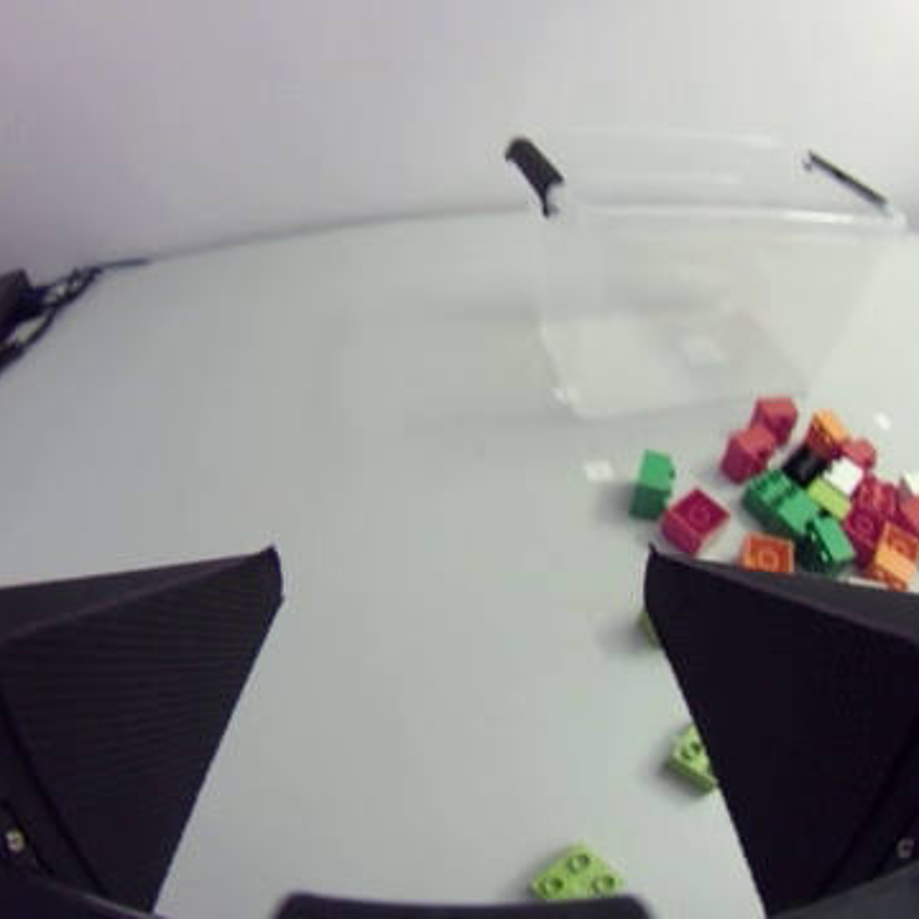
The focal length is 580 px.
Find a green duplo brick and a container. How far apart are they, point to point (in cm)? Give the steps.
Green duplo brick: pixel (652, 488), depth: about 34.4 cm
Container: pixel (721, 238), depth: about 31.6 cm
Difference in the image plane: about 15.8 cm
Depth difference = 34.4 - 31.6 = 2.8 cm
Straight-line distance = sqrt(difference in the image plane^2 + depth difference^2) = sqrt(15.8^2 + 2.8^2) = 16.0 cm
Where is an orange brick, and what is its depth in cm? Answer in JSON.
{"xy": [767, 550], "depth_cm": 31.5}
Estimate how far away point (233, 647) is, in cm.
8.3
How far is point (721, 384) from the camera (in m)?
0.42
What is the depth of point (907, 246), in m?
0.71
